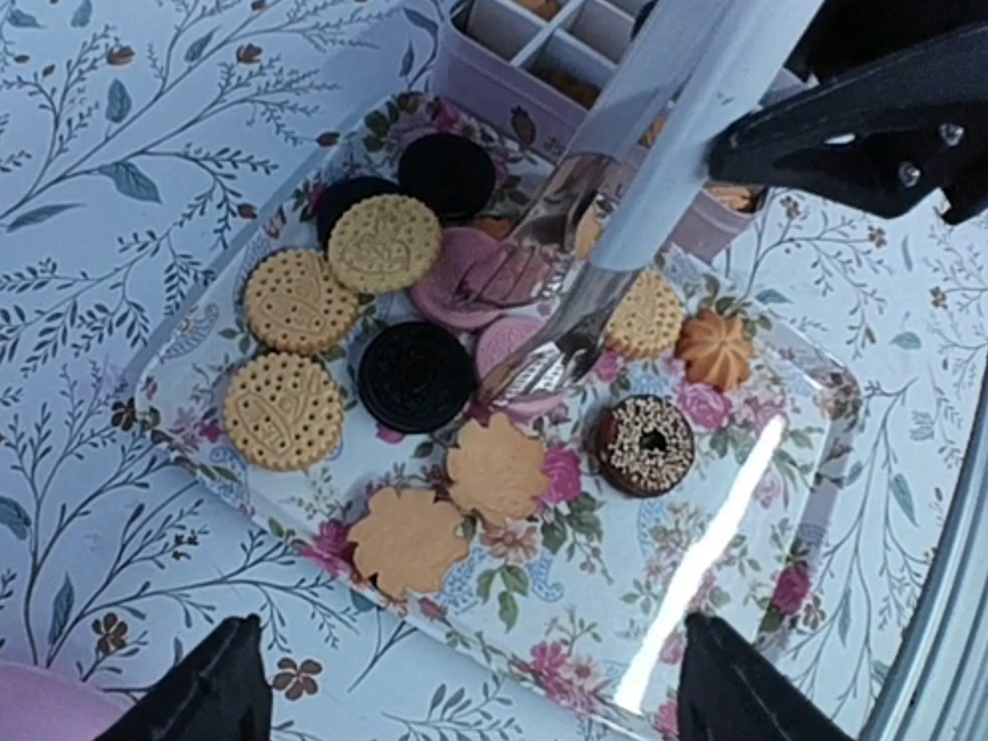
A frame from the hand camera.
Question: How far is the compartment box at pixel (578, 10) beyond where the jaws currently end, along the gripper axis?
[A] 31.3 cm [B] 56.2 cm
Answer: [A]

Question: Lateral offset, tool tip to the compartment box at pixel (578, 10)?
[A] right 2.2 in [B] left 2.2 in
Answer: [A]

